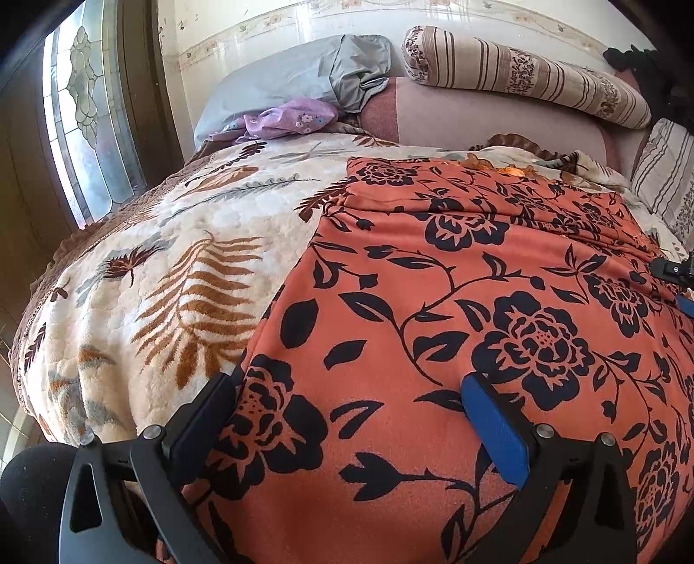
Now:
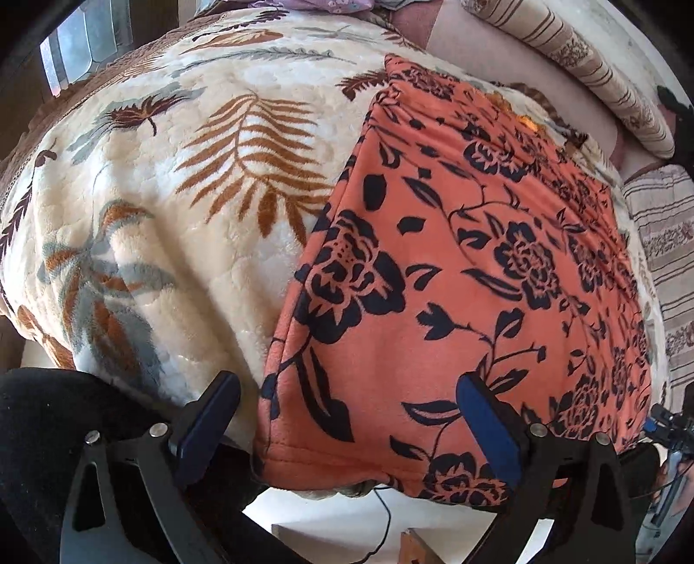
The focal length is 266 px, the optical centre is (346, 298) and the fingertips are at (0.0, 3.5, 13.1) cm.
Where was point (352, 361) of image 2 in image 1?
[259, 523]
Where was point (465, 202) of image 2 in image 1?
[427, 299]
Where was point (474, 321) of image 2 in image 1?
[438, 465]
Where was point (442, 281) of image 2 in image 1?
[382, 420]
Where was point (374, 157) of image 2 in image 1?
[305, 281]
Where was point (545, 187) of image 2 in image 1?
[542, 232]
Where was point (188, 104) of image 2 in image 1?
[161, 255]
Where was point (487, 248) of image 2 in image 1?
[463, 352]
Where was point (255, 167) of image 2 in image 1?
[186, 316]
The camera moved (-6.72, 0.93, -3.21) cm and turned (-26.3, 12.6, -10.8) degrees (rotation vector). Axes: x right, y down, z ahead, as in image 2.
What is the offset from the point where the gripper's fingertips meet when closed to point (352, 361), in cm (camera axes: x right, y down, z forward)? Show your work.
In image 1: (259, 523)
Lens distortion: too large to triangulate
Depth ≈ 12.1 cm
Right of the camera = (x − centre x) × depth ÷ focal length = (352 − 346) × 12.1 ÷ 266 = 0.3 cm
Down from the camera = (y − centre y) × depth ÷ focal length = (361 − 298) × 12.1 ÷ 266 = 2.9 cm
Offset = (right, down, depth) − fingertips = (0.3, 2.9, 12.1) − (0.0, 3.5, 13.1) = (0.3, -0.6, -1.0) cm
Would closing now pinch that exact spot? yes
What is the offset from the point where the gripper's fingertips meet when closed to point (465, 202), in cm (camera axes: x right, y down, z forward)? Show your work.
In image 1: (427, 299)
Lens distortion: too large to triangulate
Depth ≈ 17.0 cm
Right of the camera ≈ 8.6 cm
Down from the camera ≈ -6.9 cm
Offset = (right, down, depth) − fingertips = (8.6, -6.9, 17.0) − (0.0, 3.5, 13.1) = (8.6, -10.4, 3.9) cm
Would closing now pinch that exact spot? no
